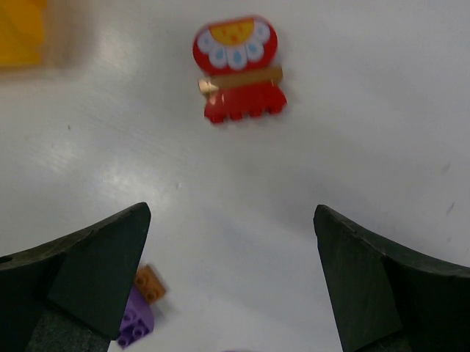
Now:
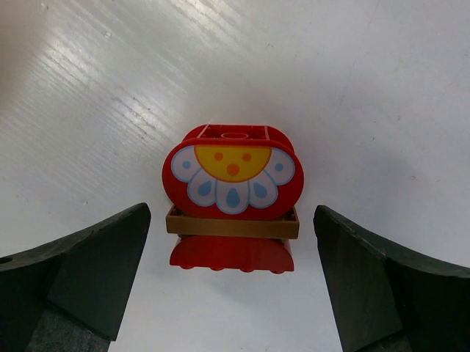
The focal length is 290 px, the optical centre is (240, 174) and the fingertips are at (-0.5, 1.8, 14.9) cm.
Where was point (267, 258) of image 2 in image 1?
[266, 98]
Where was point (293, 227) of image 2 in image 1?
[278, 70]
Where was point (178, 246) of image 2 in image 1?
[208, 102]
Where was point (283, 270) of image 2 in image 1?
[278, 105]
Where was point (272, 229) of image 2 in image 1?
[265, 75]
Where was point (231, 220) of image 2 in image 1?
[239, 73]
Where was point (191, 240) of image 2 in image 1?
[216, 95]
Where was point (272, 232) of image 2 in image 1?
[266, 77]
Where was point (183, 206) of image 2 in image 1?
[208, 70]
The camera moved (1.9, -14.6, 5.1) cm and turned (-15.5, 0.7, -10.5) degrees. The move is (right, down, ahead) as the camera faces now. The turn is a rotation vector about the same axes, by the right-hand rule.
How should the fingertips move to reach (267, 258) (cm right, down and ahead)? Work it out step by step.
In image 1: (266, 98)
Lens distortion: small
With the camera's turn undone = (266, 98) rotated by (15.5, -0.7, 10.5) degrees = (288, 13)
Shift in y = 13 - 258 = -245 px
Pixels from centre = 13 - 174 = -161 px
Depth = (focal length * move down - pixels from centre * move ahead) / shift = (290 * (-14.6) - (-161) * 5.1) / (-245) = (-4234 - (-821.1)) / (-245) = -3412.9 / (-245) = 13.9 cm
Right of the camera = (x - centre x) * depth / focal length = (267 - 240) * 13.9 / 290 = 1.3 cm
Down from the camera = (y - centre y) * depth / focal length = (258 - 174) * 13.9 / 290 = 4.0 cm
Offset = (right, down, depth) - fingertips = (1.3, 4.0, 13.9) - (-0.5, 1.8, 14.9) = (1.8, 2.2, -1.0) cm
Between the fingers? yes
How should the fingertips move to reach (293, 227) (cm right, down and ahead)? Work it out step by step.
In image 1: (278, 70)
Lens distortion: small
With the camera's turn undone = (278, 70) rotated by (15.5, -0.7, 10.5) degrees = (309, -20)
Shift in y = -20 - 227 = -247 px
Pixels from centre = -20 - 174 = -194 px
Depth = (focal length * move down - pixels from centre * move ahead) / shift = (290 * (-14.6) - (-194) * 5.1) / (-247) = (-4234 - (-989.4)) / (-247) = -3244.6 / (-247) = 13.1 cm
Right of the camera = (x - centre x) * depth / focal length = (293 - 240) * 13.1 / 290 = 2.4 cm
Down from the camera = (y - centre y) * depth / focal length = (227 - 174) * 13.1 / 290 = 2.4 cm
Offset = (right, down, depth) - fingertips = (2.4, 2.4, 13.1) - (-0.5, 1.8, 14.9) = (2.9, 0.6, -1.8) cm
Between the fingers? maybe
